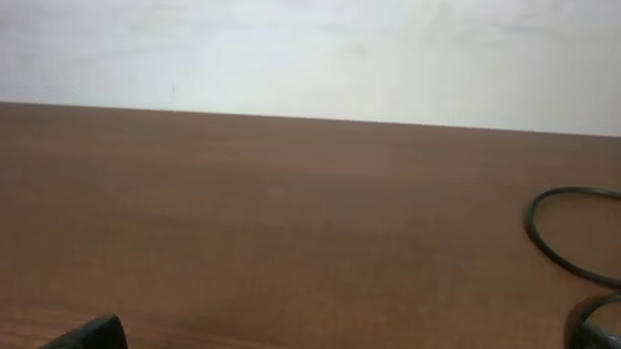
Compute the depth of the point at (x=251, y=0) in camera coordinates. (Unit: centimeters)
approximately 58.5 cm
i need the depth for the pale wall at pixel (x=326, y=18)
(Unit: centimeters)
approximately 57.5 cm
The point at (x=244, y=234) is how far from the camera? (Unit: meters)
approximately 0.414 m
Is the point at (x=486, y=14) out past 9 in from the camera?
yes
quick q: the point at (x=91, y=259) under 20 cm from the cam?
no
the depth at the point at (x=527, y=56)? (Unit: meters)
approximately 0.540 m
